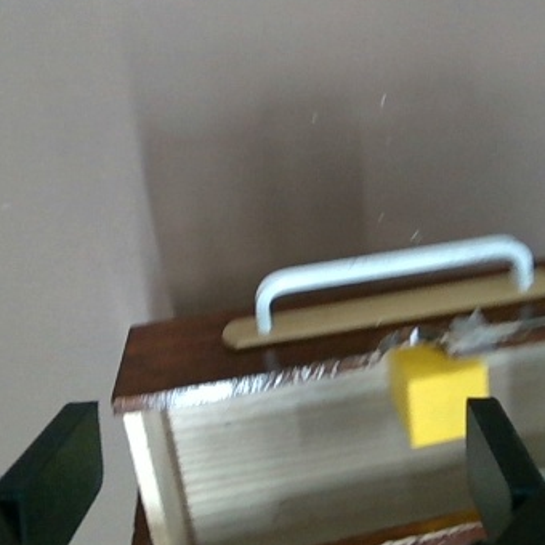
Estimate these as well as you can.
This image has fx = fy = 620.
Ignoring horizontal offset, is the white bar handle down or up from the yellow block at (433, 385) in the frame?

up

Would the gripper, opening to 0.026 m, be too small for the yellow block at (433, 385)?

yep

